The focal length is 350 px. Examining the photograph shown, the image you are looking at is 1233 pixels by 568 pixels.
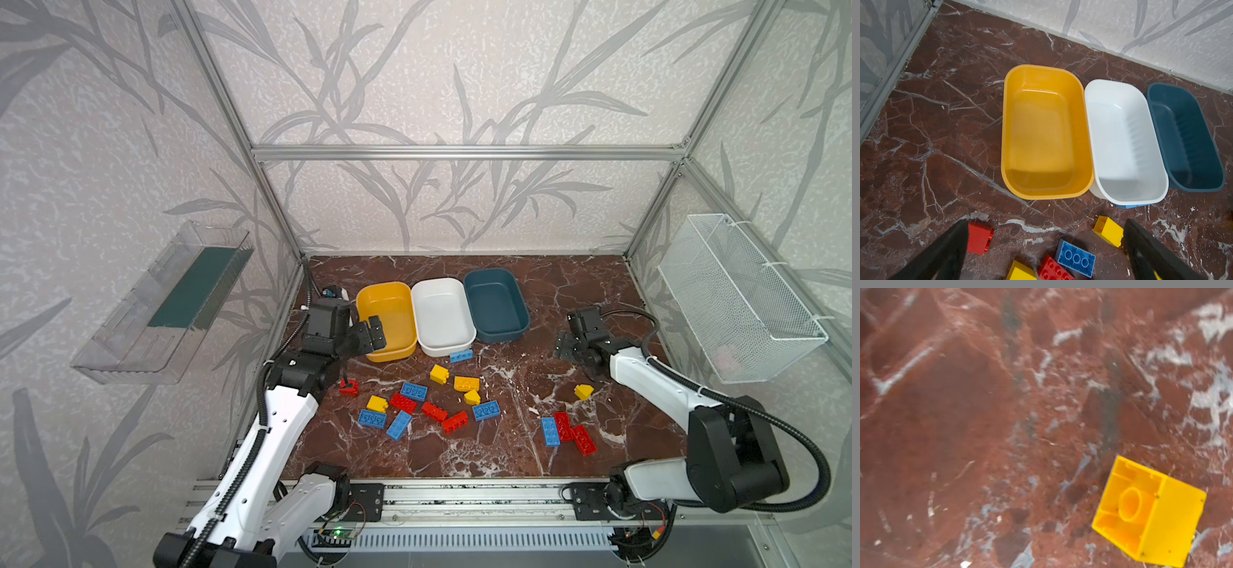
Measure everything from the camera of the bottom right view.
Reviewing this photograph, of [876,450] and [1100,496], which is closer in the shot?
[1100,496]

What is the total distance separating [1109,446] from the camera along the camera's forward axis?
6.57 inches

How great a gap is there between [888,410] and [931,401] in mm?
21

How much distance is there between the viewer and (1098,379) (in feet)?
0.560

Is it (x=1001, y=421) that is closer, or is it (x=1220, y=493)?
(x=1220, y=493)

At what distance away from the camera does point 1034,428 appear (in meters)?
0.176

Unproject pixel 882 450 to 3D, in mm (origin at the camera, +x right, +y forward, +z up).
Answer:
(-75, 192, -9)

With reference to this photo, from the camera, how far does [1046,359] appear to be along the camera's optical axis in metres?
0.178

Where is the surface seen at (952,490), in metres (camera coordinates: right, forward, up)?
(-0.041, 0.183, -0.027)

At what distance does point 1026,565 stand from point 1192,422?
0.099 m

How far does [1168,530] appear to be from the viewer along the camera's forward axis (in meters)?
0.136

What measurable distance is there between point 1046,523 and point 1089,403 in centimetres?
5.6

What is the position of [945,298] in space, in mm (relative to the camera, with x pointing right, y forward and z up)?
(-48, 192, 61)

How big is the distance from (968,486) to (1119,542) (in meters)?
0.077

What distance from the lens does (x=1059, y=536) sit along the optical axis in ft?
0.555

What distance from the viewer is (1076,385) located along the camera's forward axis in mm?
173

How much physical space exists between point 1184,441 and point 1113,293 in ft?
0.255

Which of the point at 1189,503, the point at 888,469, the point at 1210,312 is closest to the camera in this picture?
the point at 1189,503

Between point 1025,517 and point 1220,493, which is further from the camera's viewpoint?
point 1025,517

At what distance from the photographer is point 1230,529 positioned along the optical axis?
0.150 metres

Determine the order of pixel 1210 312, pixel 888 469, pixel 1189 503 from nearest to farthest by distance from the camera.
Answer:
pixel 1189 503 < pixel 1210 312 < pixel 888 469

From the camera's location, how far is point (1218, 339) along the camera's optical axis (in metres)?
0.158
